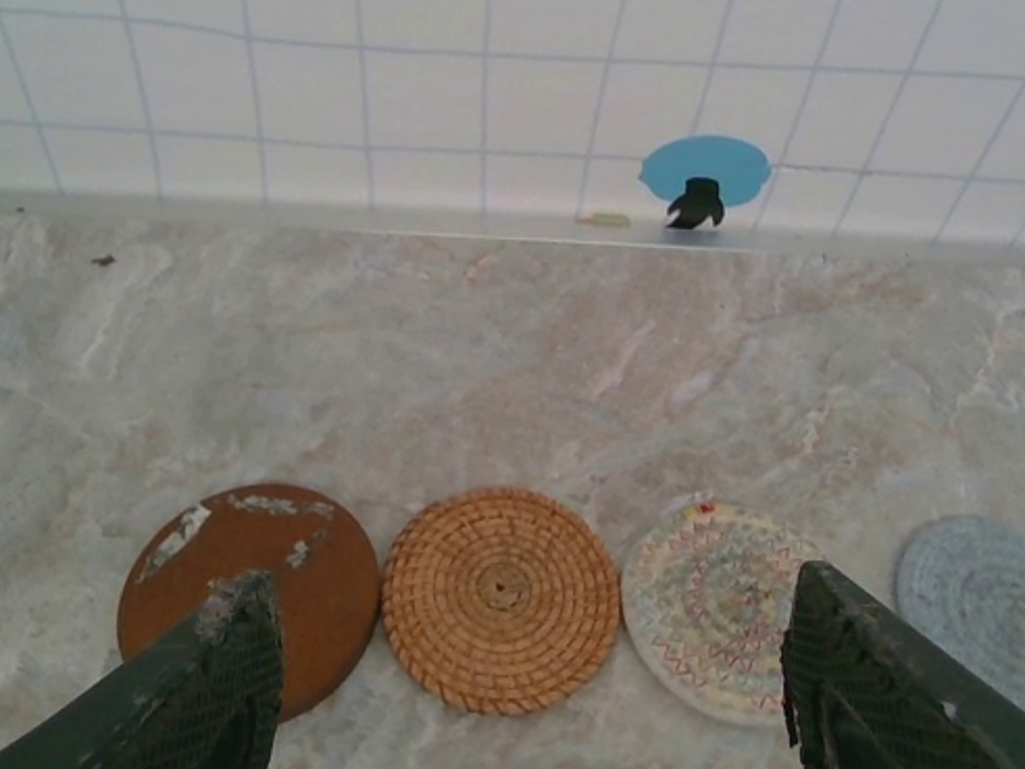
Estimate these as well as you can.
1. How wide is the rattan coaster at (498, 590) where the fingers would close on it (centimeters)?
10.5 centimeters.
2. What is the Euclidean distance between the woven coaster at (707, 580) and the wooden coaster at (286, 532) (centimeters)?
19.4 centimeters.
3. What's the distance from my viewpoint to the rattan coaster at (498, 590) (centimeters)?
36.8 centimeters.
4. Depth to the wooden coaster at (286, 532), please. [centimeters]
37.1 centimeters.
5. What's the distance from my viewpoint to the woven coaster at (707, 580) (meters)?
0.375 meters.
